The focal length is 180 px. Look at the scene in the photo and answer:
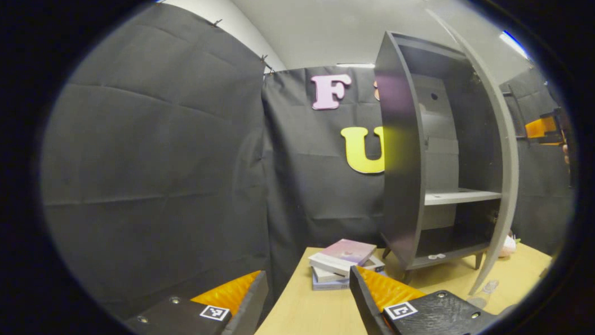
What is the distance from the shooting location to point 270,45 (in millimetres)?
2253

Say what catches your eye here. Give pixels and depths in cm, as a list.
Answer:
- dark cabinet (403, 157): 48.6 cm

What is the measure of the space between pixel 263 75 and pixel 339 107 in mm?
690

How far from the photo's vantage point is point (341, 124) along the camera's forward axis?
109.7 centimetres

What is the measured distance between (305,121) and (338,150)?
310 millimetres

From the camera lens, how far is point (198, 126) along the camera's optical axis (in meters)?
0.673

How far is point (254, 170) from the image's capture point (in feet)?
3.350

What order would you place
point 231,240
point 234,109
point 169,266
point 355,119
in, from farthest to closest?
point 355,119 > point 234,109 > point 231,240 > point 169,266

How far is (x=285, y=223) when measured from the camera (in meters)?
1.040

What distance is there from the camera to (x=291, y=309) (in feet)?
1.151

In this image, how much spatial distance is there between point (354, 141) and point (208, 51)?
105.2 centimetres

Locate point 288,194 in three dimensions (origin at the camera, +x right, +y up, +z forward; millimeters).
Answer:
(-56, -183, 1051)

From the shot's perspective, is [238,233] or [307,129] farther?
[307,129]

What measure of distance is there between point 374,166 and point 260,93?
0.963m

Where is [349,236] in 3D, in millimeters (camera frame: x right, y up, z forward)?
(298, -445, 932)

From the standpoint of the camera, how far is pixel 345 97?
1134 mm

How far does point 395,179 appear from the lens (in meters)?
0.560

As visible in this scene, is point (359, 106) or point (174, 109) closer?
point (174, 109)
